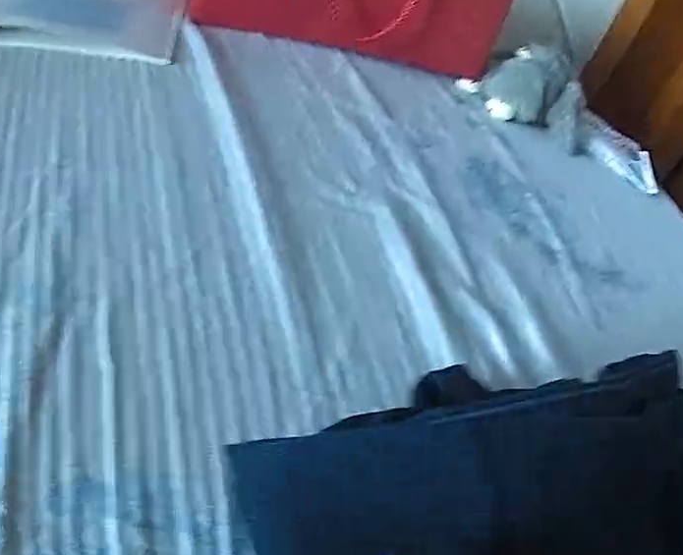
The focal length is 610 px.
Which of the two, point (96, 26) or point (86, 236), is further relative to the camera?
point (96, 26)

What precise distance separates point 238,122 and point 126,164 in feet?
0.30

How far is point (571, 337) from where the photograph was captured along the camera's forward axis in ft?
1.25

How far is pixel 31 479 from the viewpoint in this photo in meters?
0.20

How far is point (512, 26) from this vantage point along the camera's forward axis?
0.88 m

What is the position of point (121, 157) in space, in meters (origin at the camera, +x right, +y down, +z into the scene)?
(-0.124, -0.073, 0.336)

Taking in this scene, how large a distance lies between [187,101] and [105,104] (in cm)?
5.6

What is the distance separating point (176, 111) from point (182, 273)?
0.15 metres

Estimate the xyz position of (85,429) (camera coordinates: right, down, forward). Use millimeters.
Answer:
(-101, 60, 221)

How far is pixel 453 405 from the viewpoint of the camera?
26.8 cm

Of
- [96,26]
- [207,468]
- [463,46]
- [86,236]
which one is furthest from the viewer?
[463,46]

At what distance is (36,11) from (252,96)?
18.7cm

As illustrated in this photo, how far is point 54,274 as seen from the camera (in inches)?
10.43

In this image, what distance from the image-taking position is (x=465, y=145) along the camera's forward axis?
1.617 feet

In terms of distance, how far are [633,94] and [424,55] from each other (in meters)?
0.52

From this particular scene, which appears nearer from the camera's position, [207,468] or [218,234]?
[207,468]

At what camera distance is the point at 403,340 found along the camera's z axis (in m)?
0.32

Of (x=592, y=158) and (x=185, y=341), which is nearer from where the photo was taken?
(x=185, y=341)

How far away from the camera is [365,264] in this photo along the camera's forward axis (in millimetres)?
344

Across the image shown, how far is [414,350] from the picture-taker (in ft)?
1.04

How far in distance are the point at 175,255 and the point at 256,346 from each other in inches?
2.54

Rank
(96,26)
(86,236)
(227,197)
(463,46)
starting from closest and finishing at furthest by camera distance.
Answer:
1. (86,236)
2. (227,197)
3. (96,26)
4. (463,46)

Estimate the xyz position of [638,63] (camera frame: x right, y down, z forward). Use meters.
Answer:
(0.476, -0.343, 0.825)
